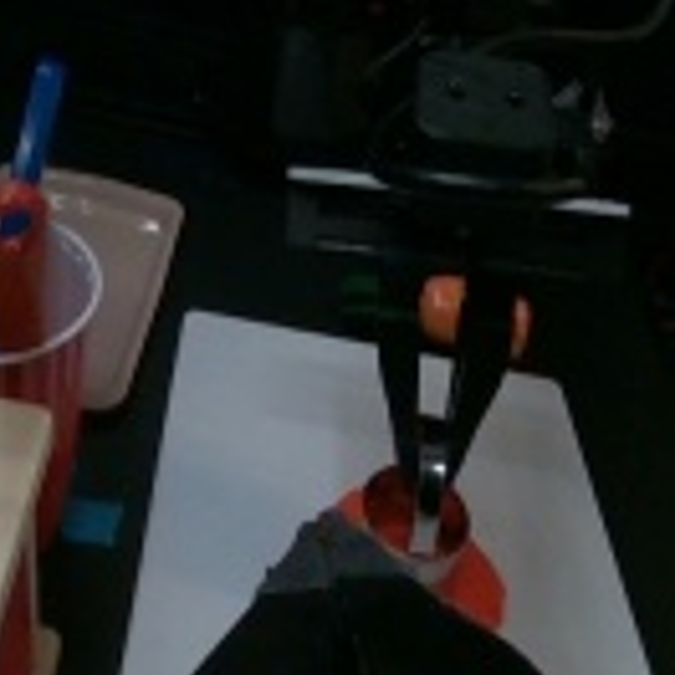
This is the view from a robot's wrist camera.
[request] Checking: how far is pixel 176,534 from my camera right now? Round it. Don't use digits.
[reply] Forty-two centimetres.
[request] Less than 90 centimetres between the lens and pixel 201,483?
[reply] Yes.
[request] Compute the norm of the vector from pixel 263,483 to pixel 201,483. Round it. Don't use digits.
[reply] Four centimetres.
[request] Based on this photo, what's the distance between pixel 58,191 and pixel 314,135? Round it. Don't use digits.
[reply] Twenty-two centimetres.
